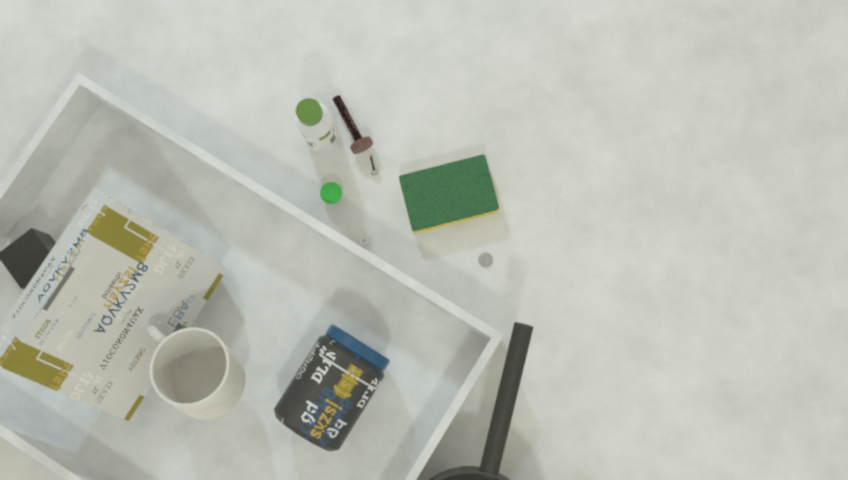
the jar @ <331, 389> z distance from camera:
1.056 meters.
real distance the jar @ <331, 389> to the ball @ <331, 192>:
0.247 meters.
sensor-to-ball @ <331, 192> distance:
1.158 meters.
the bolt @ <352, 128> z distance from camera:
1.178 meters.
3D dist the bolt @ <352, 128> to the mug @ <196, 372>:
0.350 meters.
